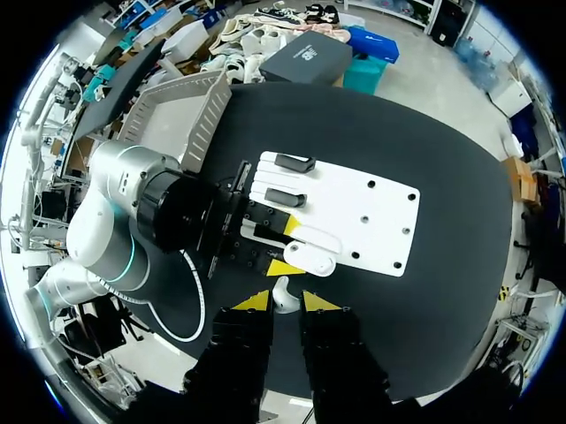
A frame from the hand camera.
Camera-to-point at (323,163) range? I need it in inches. 12.0
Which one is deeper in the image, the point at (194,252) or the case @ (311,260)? point at (194,252)
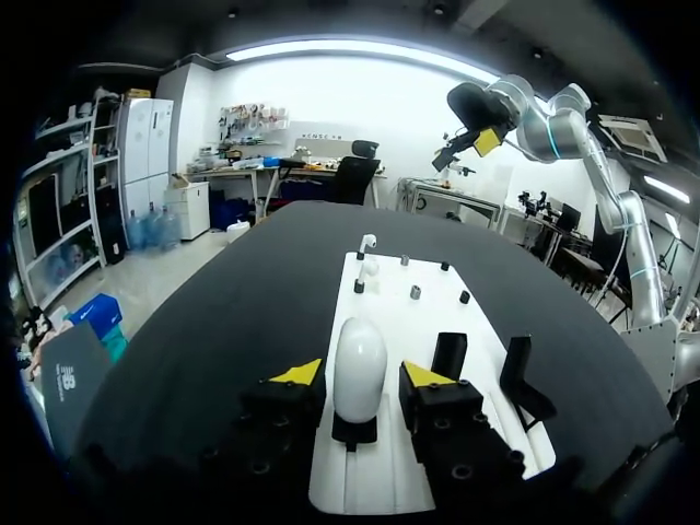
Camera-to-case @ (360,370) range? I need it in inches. 3.5
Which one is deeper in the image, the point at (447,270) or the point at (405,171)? point at (405,171)
